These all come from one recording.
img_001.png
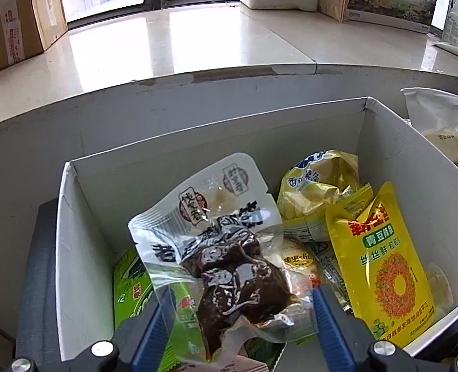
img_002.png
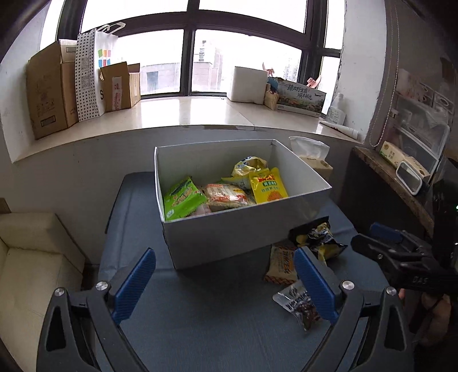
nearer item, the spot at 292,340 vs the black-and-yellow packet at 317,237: spot at 292,340
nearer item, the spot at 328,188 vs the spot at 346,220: spot at 328,188
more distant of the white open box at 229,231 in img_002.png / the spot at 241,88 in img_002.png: spot at 241,88 in img_002.png
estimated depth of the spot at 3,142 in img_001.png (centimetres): 27.3
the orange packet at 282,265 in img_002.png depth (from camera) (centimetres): 26.7
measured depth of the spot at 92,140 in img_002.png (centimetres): 35.7
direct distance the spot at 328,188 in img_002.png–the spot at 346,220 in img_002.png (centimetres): 19.6
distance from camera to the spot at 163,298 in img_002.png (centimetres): 22.4
